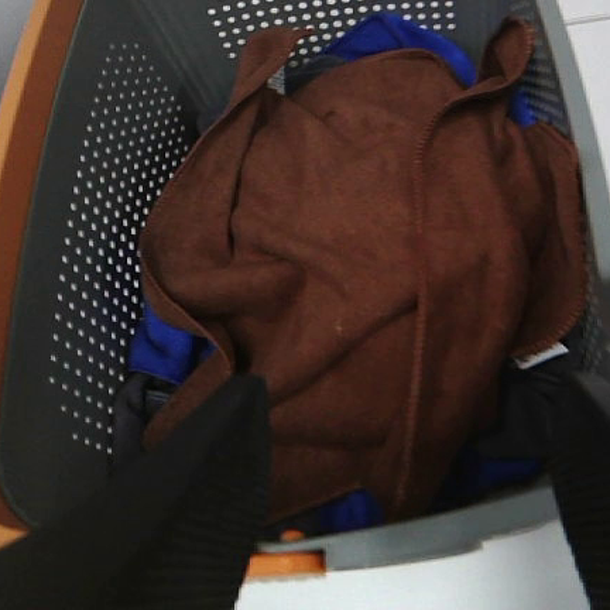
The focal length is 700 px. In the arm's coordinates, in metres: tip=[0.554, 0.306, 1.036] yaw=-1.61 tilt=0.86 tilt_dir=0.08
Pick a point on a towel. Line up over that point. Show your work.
Towel: at (369, 273)
Going straight down, the gripper lands at: (446, 508)
Error right in the image ≈ -0.039 m
Error up in the image ≈ 0.115 m
Image right, in the arm's axes = (cos(yaw), sin(yaw)) = (cos(-1.61), sin(-1.61)) = (-0.039, -0.999)
Image up, in the arm's axes = (-sin(yaw), cos(yaw)) = (0.999, -0.039)
Move = error right · image right + error up · image up = -0.039 · (-0.039, -0.999) + 0.115 · (0.999, -0.039) = (0.116, 0.034) m
Goal = tip + move = (0.554, 0.306) + (0.116, 0.034) = (0.670, 0.340) m
Length of the move = √(0.116² + 0.034²) = 0.121 m
Lined up already (within 0.02 m)? 0.121 ≥ 0.02, so no
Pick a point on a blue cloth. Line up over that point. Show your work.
Blue cloth: at (384, 40)
Going straight down, the gripper lands at: (446, 508)
Error right in the image ≈ -0.045 m
Error up in the image ≈ 0.333 m
Image right, in the arm's axes = (cos(yaw), sin(yaw)) = (cos(-1.61), sin(-1.61)) = (-0.039, -0.999)
Image up, in the arm's axes = (-sin(yaw), cos(yaw)) = (0.999, -0.039)
Move = error right · image right + error up · image up = -0.045 · (-0.039, -0.999) + 0.333 · (0.999, -0.039) = (0.334, 0.032) m
Goal = tip + move = (0.554, 0.306) + (0.334, 0.032) = (0.888, 0.338) m
Length of the move = √(0.334² + 0.032²) = 0.336 m
Lined up already (within 0.02 m)? 0.336 ≥ 0.02, so no
